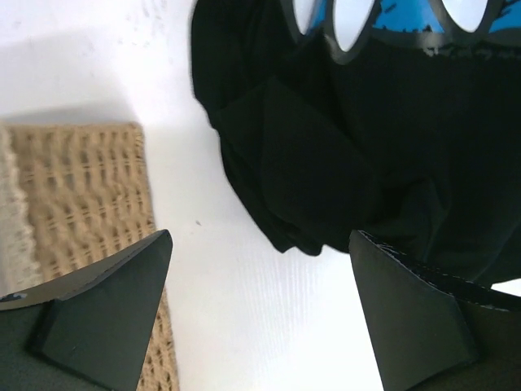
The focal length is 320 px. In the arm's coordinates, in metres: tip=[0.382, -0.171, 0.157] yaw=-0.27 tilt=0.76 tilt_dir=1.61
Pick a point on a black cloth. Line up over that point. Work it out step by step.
Black cloth: at (393, 144)
Spot straight below the gripper: (289, 208)
Gap right in the picture: about 0.063 m
Gap up in the picture: about 0.042 m
Picture right, in the arm's axes = (cos(yaw), sin(yaw)) = (cos(-0.27), sin(-0.27)) = (0.964, -0.267)
Picture up, in the arm's axes = (-sin(yaw), cos(yaw)) = (0.267, 0.964)
Move = gap right * picture right + gap up * picture up = 0.063 * (0.964, -0.267) + 0.042 * (0.267, 0.964) = (0.072, 0.024) m
Goal = tip + move = (0.382, -0.171) + (0.072, 0.024) = (0.454, -0.147) m
Distance to move = sqrt(0.072^2 + 0.024^2) = 0.076 m
Lined up already (within 0.02 m)? 0.076 >= 0.02, so no
